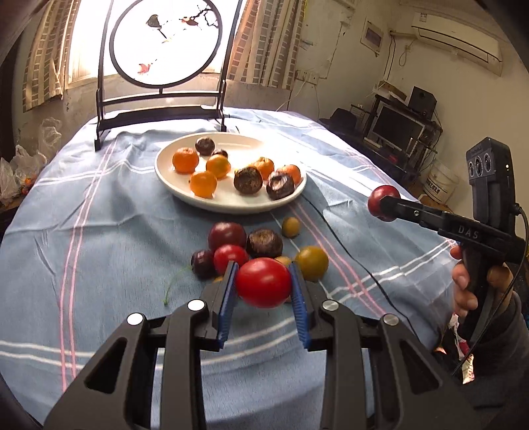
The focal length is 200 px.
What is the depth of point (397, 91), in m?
1.092
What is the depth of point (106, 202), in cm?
23.3
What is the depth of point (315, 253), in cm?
20.7
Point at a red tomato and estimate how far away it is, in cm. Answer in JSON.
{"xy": [263, 283], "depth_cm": 9.8}
